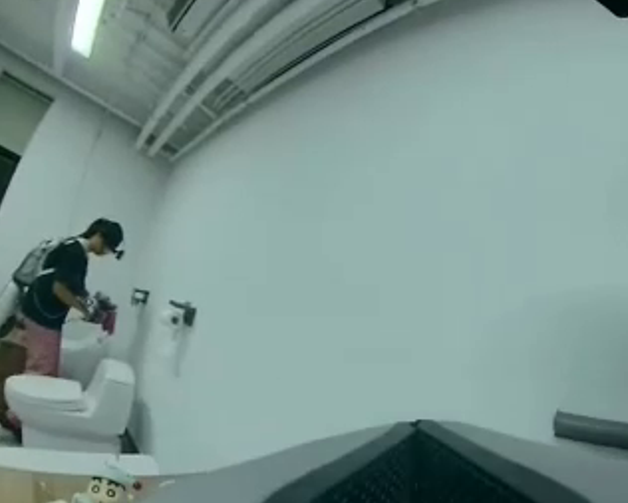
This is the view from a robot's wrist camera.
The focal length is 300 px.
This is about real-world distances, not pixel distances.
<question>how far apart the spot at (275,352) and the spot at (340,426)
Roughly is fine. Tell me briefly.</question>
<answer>Best guess: 14 in.</answer>
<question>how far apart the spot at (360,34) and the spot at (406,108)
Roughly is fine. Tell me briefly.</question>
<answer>Best guess: 29 in.</answer>
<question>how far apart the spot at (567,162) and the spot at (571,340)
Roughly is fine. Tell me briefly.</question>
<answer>Best guess: 16 in.</answer>
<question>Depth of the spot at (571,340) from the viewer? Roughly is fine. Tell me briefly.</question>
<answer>I'd say 15 in.</answer>
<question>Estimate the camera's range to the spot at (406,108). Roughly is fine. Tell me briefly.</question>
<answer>The camera is 38 in from the spot at (406,108).</answer>
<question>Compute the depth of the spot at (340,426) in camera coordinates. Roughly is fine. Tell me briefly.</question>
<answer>Depth: 27 in.</answer>
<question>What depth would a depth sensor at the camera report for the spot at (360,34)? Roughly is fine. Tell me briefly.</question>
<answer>Estimated at 54 in.</answer>
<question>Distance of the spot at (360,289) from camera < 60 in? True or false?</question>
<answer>True</answer>
